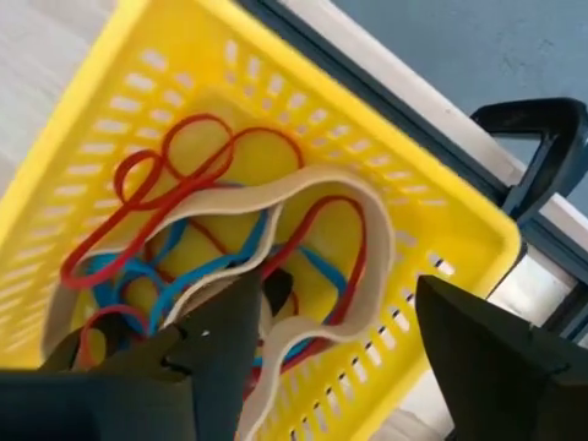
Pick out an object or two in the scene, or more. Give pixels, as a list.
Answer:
- wide tan band [294,185]

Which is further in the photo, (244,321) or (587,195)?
(587,195)

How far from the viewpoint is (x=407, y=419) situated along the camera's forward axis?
352mm

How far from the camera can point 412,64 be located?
3.593 feet

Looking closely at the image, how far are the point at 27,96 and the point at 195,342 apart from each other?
0.419 ft

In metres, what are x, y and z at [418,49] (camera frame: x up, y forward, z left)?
(0.471, 1.088, -0.344)

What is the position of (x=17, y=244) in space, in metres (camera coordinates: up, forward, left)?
(-0.006, 0.107, 0.074)

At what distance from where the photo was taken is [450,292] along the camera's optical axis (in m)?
0.091

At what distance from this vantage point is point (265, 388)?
12.2 cm

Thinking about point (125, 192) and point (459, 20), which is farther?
point (459, 20)

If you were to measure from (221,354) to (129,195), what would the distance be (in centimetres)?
10.0

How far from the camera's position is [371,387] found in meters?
0.122

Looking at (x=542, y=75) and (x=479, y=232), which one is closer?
(x=479, y=232)

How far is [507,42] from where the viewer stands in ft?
3.601

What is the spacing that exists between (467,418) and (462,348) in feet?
0.046

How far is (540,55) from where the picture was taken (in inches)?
43.75

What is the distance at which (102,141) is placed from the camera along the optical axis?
116 millimetres
